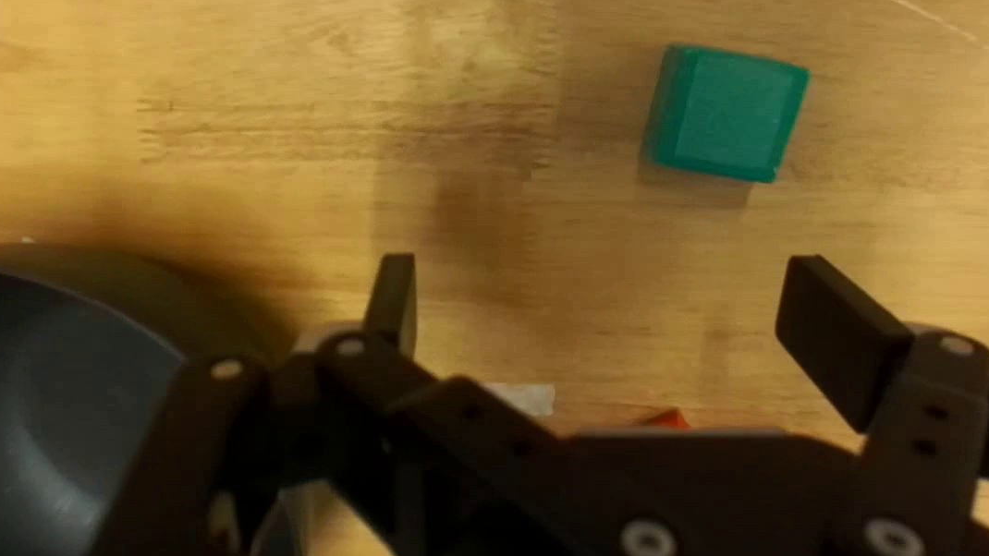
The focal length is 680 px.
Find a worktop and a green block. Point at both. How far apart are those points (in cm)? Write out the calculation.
Worktop: pixel (283, 106), depth ≈ 22.7 cm
Green block: pixel (731, 114), depth ≈ 19.1 cm
Difference across the image ≈ 13.7 cm
Depth difference = 22.7 − 19.1 = 3.6 cm
Distance = √(difference across the image² + depth difference²) = √(13.7² + 3.6²) = 14.2 cm
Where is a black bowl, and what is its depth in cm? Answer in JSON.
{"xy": [24, 393], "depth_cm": 26.2}
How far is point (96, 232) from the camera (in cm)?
24.4
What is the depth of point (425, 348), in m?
0.243
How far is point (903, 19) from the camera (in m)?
0.205
